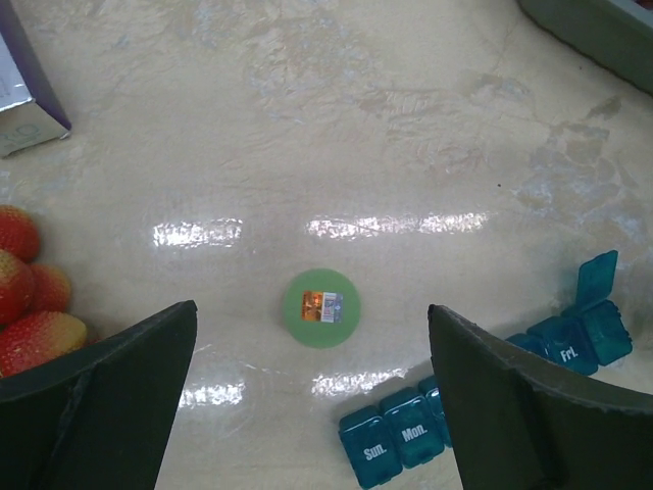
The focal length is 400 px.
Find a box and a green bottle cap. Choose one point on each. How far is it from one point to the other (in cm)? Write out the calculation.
Box: pixel (33, 116), depth: about 22.2 cm
Green bottle cap: pixel (320, 301), depth: about 24.4 cm
Offset across the image: about 19.4 cm
Depth offset = 24.4 - 22.2 = 2.2 cm
Total distance = sqrt(offset across the image^2 + depth offset^2) = sqrt(19.4^2 + 2.2^2) = 19.5 cm
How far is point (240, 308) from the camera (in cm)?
25.6
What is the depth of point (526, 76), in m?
0.29
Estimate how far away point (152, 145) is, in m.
0.26
